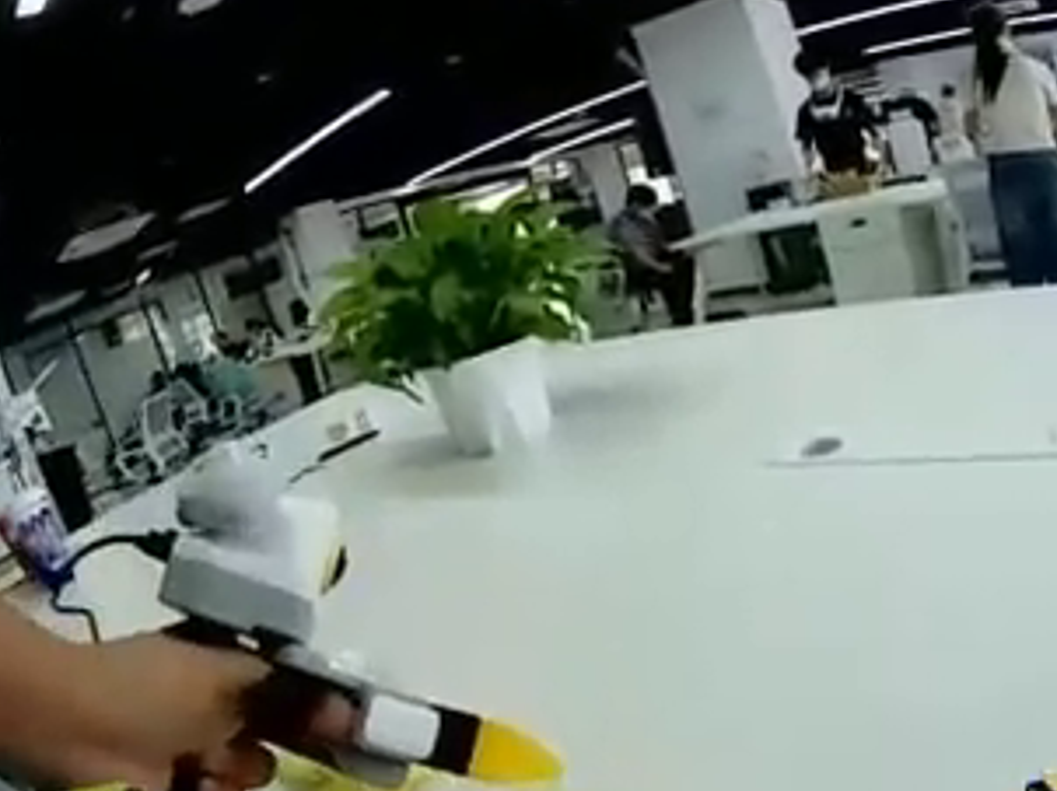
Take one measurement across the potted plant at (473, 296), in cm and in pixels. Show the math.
True size ≈ 25.8 cm
Edges: (424, 381), (529, 203)
Size in pixels = √((529 − 424)² + (381 − 203)²) = 207 px
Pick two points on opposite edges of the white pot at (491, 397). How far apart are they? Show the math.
True size ≈ 13.4 cm
Edges: (445, 419), (545, 385)
Size in pixels = √((545 − 445)² + (419 − 385)²) = 106 px
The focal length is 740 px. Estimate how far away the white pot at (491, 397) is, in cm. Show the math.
Depth = focal length × true size ÷ size in pixels = 740 × 13.4 ÷ 106 = 93.5 cm
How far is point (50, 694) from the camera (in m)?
0.213
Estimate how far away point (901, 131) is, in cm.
482.9
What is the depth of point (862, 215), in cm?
297.5
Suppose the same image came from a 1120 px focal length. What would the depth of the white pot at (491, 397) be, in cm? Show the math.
Depth = focal length × true size ÷ size in pixels = 1120 × 13.4 ÷ 106 = 141.6 cm
